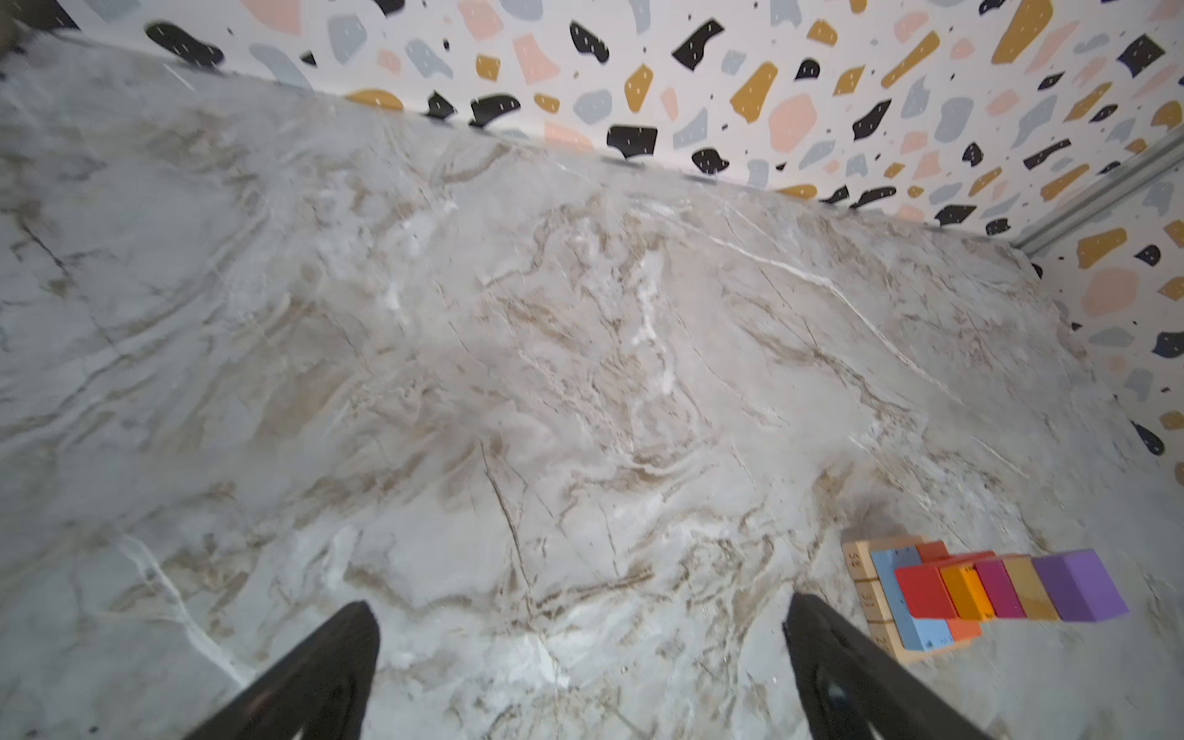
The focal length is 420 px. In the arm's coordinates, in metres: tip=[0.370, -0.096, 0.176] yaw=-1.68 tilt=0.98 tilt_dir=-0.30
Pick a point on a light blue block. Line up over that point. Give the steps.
Light blue block: at (922, 633)
Where the gripper would land: (502, 630)
Gap right in the image ≈ 0.275 m
Gap up in the image ≈ -0.004 m
Image right, in the arm's axes = (cos(yaw), sin(yaw)) = (cos(-1.68), sin(-1.68)) = (-0.109, -0.994)
Image up, in the arm's axes = (-sin(yaw), cos(yaw)) = (0.994, -0.109)
Move = gap right × image right + gap up × image up = 0.275 × (-0.109, -0.994) + (-0.004) × (0.994, -0.109) = (-0.034, -0.273) m
Goal = tip + move = (0.370, -0.096) + (-0.034, -0.273) = (0.336, -0.369) m
Distance to move = √((-0.034)² + (-0.273)²) = 0.275 m
Lined up before moving (within 0.02 m)? 0.275 ≥ 0.02, so no
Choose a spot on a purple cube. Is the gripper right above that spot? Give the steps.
Purple cube: at (1083, 592)
Where the gripper would land: (502, 630)
Gap right in the image ≈ 0.279 m
Gap up in the image ≈ 0.014 m
Image right, in the arm's axes = (cos(yaw), sin(yaw)) = (cos(-1.68), sin(-1.68)) = (-0.109, -0.994)
Image up, in the arm's axes = (-sin(yaw), cos(yaw)) = (0.994, -0.109)
Move = gap right × image right + gap up × image up = 0.279 × (-0.109, -0.994) + 0.014 × (0.994, -0.109) = (-0.016, -0.279) m
Goal = tip + move = (0.370, -0.096) + (-0.016, -0.279) = (0.354, -0.375) m
Distance to move = √((-0.016)² + (-0.279)²) = 0.279 m
Lined up (within 0.02 m)? 0.279 ≥ 0.02, so no
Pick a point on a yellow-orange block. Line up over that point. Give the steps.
Yellow-orange block: at (968, 594)
Where the gripper would land: (502, 630)
Gap right in the image ≈ 0.267 m
Gap up in the image ≈ 0.015 m
Image right, in the arm's axes = (cos(yaw), sin(yaw)) = (cos(-1.68), sin(-1.68)) = (-0.109, -0.994)
Image up, in the arm's axes = (-sin(yaw), cos(yaw)) = (0.994, -0.109)
Move = gap right × image right + gap up × image up = 0.267 × (-0.109, -0.994) + 0.015 × (0.994, -0.109) = (-0.014, -0.267) m
Goal = tip + move = (0.370, -0.096) + (-0.014, -0.267) = (0.356, -0.363) m
Distance to move = √((-0.014)² + (-0.267)²) = 0.267 m
Lined up before moving (within 0.02 m)? 0.267 ≥ 0.02, so no
